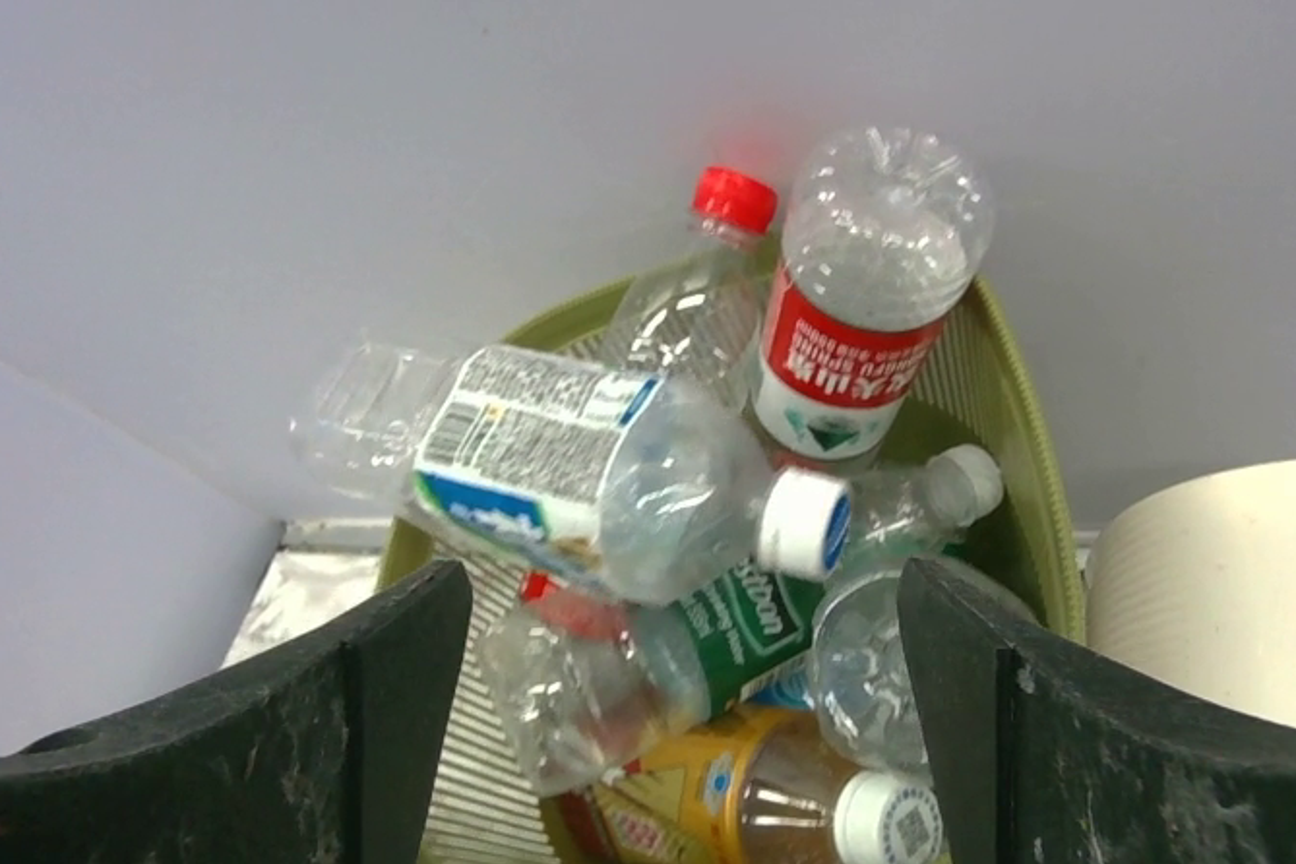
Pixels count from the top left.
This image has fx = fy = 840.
Can the hand, opened 13cm, get around the bottle near (587, 463)? Return a boolean.

True

Does a 1cm opening suffice to grasp the white cap near (804, 508) across its width? Return a boolean.

False

How far away does the bin sit from the point where this was shot?

30.5cm

Straight-line distance, the bottle near (587, 463) to the red cap near (737, 198)?

12.8cm

Estimate the distance from the camera to the white cap near (804, 508).

24.0cm

